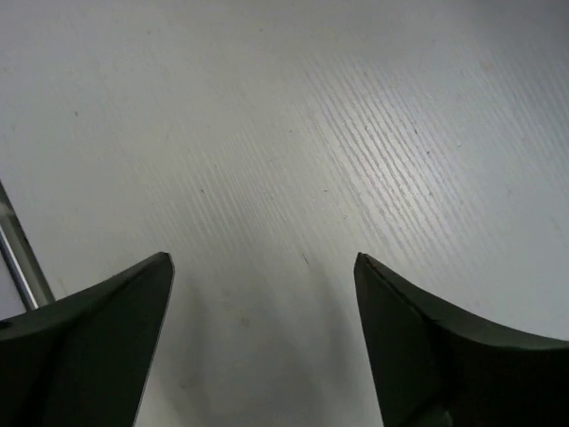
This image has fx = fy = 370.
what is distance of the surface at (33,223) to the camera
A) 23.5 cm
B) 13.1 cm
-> A)
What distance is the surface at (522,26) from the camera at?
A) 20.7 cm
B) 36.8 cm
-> A)
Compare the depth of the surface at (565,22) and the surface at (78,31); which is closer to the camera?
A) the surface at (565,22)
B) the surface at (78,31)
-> A)
